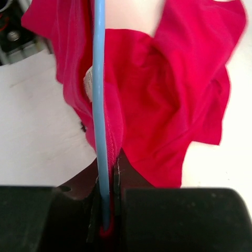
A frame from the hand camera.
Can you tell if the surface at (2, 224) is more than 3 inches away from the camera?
no
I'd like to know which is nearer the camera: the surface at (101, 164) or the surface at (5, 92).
the surface at (101, 164)
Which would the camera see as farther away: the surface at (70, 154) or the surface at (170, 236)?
the surface at (70, 154)
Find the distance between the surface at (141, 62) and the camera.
13.7 inches
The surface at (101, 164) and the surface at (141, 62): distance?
11.3 inches
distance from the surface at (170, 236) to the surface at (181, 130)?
11.9 inches
